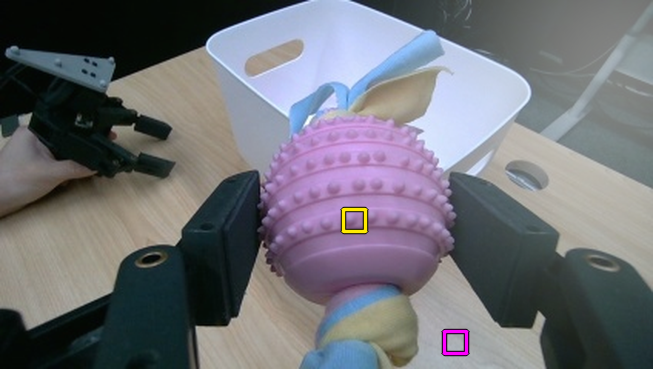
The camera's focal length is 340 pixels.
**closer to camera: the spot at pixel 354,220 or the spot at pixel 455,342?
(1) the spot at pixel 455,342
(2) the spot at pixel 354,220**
(2)

